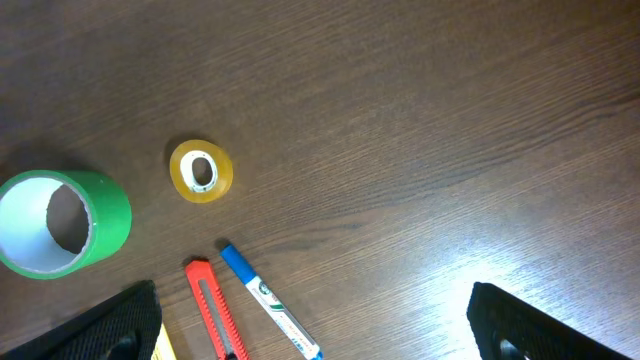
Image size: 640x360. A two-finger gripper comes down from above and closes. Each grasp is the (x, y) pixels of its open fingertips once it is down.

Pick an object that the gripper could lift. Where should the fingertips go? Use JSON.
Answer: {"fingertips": [[204, 129], [204, 213]]}

